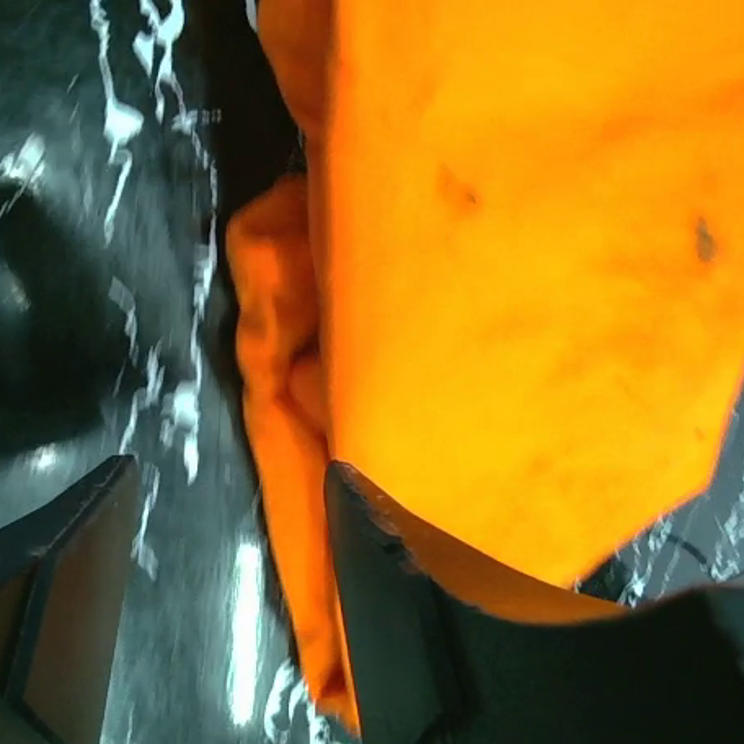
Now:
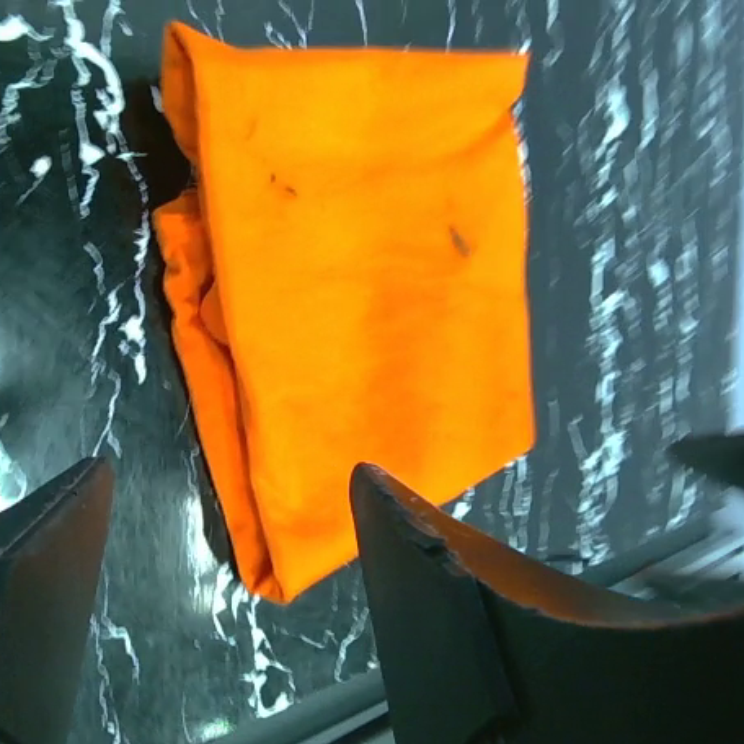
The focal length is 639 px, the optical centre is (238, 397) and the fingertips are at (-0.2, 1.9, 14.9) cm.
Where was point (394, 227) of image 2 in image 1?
[617, 229]
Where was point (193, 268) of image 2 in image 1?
[286, 324]
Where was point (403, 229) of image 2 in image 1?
[631, 229]
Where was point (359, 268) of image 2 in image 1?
[550, 307]
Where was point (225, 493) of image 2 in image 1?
[297, 600]
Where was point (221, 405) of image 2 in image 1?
[306, 510]
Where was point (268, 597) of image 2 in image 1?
[336, 711]
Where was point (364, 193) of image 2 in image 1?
[585, 174]
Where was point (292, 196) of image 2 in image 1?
[471, 207]
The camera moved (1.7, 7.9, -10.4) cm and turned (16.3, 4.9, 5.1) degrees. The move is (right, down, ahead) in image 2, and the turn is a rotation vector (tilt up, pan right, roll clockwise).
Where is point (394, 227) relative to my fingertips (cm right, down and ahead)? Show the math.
In image 1: (617, 229)
Lens distortion: small
Corrected for the turn = (617, 229) rotated by (-16.3, -4.9, -5.1) degrees = (527, 390)
Disparity in y = 390 - 227 = 163 px
Pixels from centre = 390 - 397 = -7 px
Depth = (focal length * move down - pixels from centre * move ahead) / disparity = (639 * 7.9 - (-7) * (-10.4)) / 163 = (5048.1 - 72.8) / 163 = 4975.3 / 163 = 30.5 cm
Right of the camera = (x - centre x) * depth / focal length = (394 - 238) * 30.5 / 639 = 7.4 cm
Down from the camera = (y - centre y) * depth / focal length = (227 - 397) * 30.5 / 639 = -8.1 cm
From the fingertips = (right, down, depth) - fingertips = (7.4, -8.1, 30.5) - (-0.2, 1.9, 14.9) = (7.6, -10.0, 15.6) cm
Between the fingers? no
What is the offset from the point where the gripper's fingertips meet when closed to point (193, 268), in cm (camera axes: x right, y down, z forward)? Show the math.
In image 1: (286, 324)
Lens distortion: small
Corrected for the turn = (286, 324) rotated by (-16.3, -4.9, -5.1) degrees = (233, 505)
Disparity in y = 505 - 268 = 237 px
Pixels from centre = 505 - 397 = 108 px
Depth = (focal length * move down - pixels from centre * move ahead) / disparity = (639 * 7.9 - 108 * (-10.4)) / 237 = (5048.1 - (-1123.2)) / 237 = 6171.3 / 237 = 26.0 cm
Right of the camera = (x - centre x) * depth / focal length = (193 - 238) * 26.0 / 639 = -1.8 cm
Down from the camera = (y - centre y) * depth / focal length = (268 - 397) * 26.0 / 639 = -5.2 cm
From the fingertips = (right, down, depth) - fingertips = (-1.8, -5.2, 26.0) - (-0.2, 1.9, 14.9) = (-1.6, -7.1, 11.1) cm
Between the fingers? no
